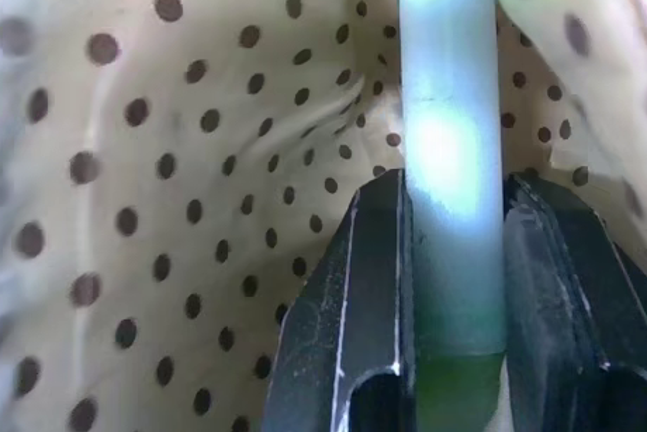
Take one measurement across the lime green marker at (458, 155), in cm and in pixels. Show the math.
True span ≈ 1.4 cm
Endpoints: (406, 158), (500, 154)
Span in pixels = sqrt((500 - 406)^2 + (158 - 154)^2) = 94 px
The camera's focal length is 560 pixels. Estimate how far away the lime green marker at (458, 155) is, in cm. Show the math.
Distance = focal length * true span / span in pixels = 560 * 1.4 / 94 = 8.3 cm
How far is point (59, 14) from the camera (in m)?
0.06
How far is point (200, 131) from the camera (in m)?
0.08
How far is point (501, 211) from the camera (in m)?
0.09
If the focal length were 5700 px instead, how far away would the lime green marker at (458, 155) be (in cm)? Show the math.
Distance = focal length * true span / span in pixels = 5700 * 1.4 / 94 = 84.9 cm
